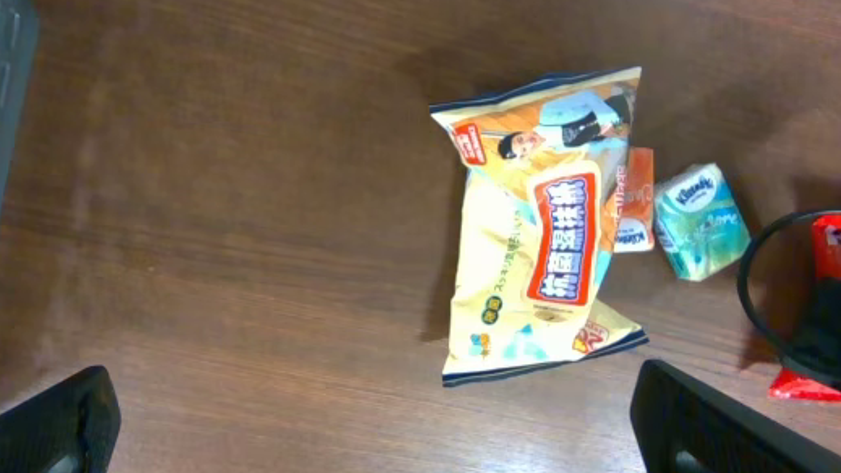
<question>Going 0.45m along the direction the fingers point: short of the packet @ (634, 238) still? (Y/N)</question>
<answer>N</answer>
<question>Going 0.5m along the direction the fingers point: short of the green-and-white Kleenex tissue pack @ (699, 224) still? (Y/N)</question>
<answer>N</answer>
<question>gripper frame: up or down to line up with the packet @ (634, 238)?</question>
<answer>Down</answer>
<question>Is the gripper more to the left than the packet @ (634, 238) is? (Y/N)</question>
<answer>Y</answer>
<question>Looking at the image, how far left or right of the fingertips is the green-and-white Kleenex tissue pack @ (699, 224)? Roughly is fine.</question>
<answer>Right: 23cm</answer>
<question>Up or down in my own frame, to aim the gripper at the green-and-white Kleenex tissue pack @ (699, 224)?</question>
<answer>Down</answer>
